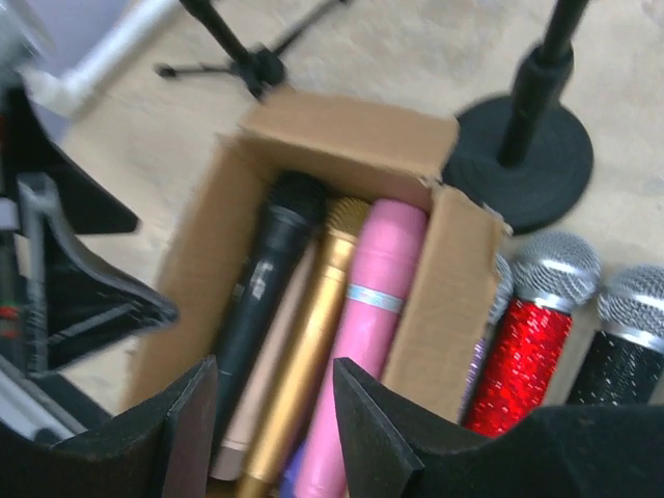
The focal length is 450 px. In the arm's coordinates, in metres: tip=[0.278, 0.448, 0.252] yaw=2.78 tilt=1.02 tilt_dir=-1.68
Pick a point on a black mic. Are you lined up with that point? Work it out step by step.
Black mic: pixel (647, 300)
Where the gripper would land, going straight down: (386, 364)
Gap right in the picture ≈ 0.162 m
Gap up in the picture ≈ 0.033 m
Picture right, in the arm's axes = (cos(yaw), sin(yaw)) = (cos(2.78), sin(2.78)) = (-0.935, 0.354)
Picture up, in the arm's axes = (-sin(yaw), cos(yaw)) = (-0.354, -0.935)
Move = gap right · picture right + gap up · picture up = 0.162 · (-0.935, 0.354) + 0.033 · (-0.354, -0.935) = (-0.163, 0.026) m
Target = tip + move = (0.278, 0.448) + (-0.163, 0.026) = (0.115, 0.474) m
Length of the move = √((-0.163)² + 0.026²) = 0.165 m
Lined up (within 0.02 m)? 0.165 ≥ 0.02, so no
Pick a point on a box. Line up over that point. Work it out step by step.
Box: pixel (369, 145)
Where the gripper would land, going straight down: (386, 364)
Gap right in the picture ≈ 0.020 m (measured parallel to the ground, though from here the point appears left of the landing spot)
Gap up in the picture ≈ 0.118 m
Picture right, in the arm's axes = (cos(yaw), sin(yaw)) = (cos(2.78), sin(2.78)) = (-0.935, 0.354)
Picture up, in the arm's axes = (-sin(yaw), cos(yaw)) = (-0.354, -0.935)
Move = gap right · picture right + gap up · picture up = 0.020 · (-0.935, 0.354) + 0.118 · (-0.354, -0.935) = (-0.060, -0.103) m
Target = tip + move = (0.278, 0.448) + (-0.060, -0.103) = (0.218, 0.345) m
Length of the move = √((-0.060)² + (-0.103)²) = 0.119 m
Lined up before the move (within 0.02 m)? 0.119 ≥ 0.02, so no
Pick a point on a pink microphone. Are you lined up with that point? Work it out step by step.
Pink microphone: pixel (394, 228)
Where the gripper would land, going straight down: (386, 364)
Gap right in the picture ≈ 0.025 m
Gap up in the picture ≈ 0.082 m
Picture right, in the arm's axes = (cos(yaw), sin(yaw)) = (cos(2.78), sin(2.78)) = (-0.935, 0.354)
Picture up, in the arm's axes = (-sin(yaw), cos(yaw)) = (-0.354, -0.935)
Move = gap right · picture right + gap up · picture up = 0.025 · (-0.935, 0.354) + 0.082 · (-0.354, -0.935) = (-0.052, -0.068) m
Target = tip + move = (0.278, 0.448) + (-0.052, -0.068) = (0.226, 0.380) m
Length of the move = √((-0.052)² + (-0.068)²) = 0.086 m
Lined up (within 0.02 m)? 0.086 ≥ 0.02, so no
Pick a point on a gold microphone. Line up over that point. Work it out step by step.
Gold microphone: pixel (314, 326)
Where the gripper would land, going straight down: (386, 364)
Gap right in the picture ≈ -0.043 m
Gap up in the picture ≈ 0.028 m
Picture right, in the arm's axes = (cos(yaw), sin(yaw)) = (cos(2.78), sin(2.78)) = (-0.935, 0.354)
Picture up, in the arm's axes = (-sin(yaw), cos(yaw)) = (-0.354, -0.935)
Move = gap right · picture right + gap up · picture up = -0.043 · (-0.935, 0.354) + 0.028 · (-0.354, -0.935) = (0.030, -0.041) m
Target = tip + move = (0.278, 0.448) + (0.030, -0.041) = (0.308, 0.407) m
Length of the move = √(0.030² + (-0.041)²) = 0.051 m
Lined up before the move (within 0.02 m)? 0.051 ≥ 0.02, so no
